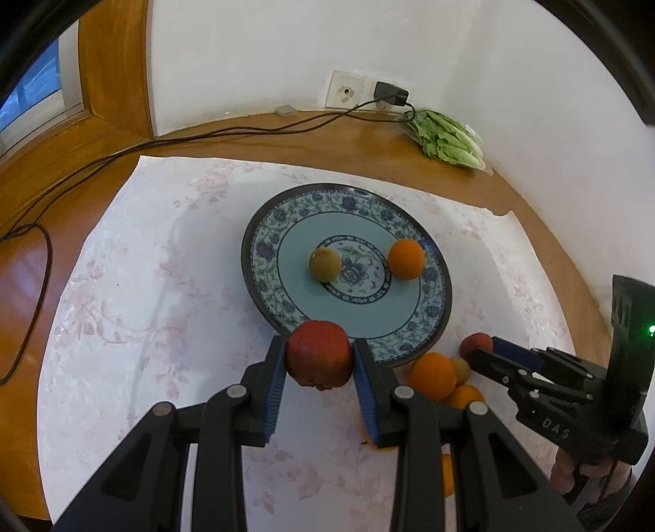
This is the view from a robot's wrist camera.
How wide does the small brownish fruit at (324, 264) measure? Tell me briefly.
It measures about 0.024 m.

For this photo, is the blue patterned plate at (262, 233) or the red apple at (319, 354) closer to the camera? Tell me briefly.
It looks like the red apple is nearer.

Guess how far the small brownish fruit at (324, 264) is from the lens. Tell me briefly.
0.177 m from the camera.

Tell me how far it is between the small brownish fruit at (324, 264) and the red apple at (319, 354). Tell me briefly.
~0.085 m

